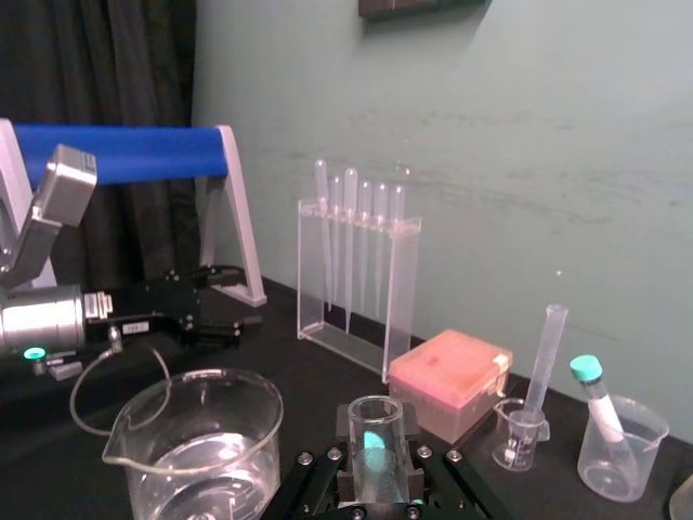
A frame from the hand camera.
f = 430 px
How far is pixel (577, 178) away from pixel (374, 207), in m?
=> 0.379
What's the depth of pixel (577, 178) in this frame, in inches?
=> 26.2
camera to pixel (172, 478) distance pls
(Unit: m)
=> 0.208
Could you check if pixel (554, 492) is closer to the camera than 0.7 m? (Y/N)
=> Y
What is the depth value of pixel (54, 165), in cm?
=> 27.9
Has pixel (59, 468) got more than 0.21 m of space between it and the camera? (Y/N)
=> Y
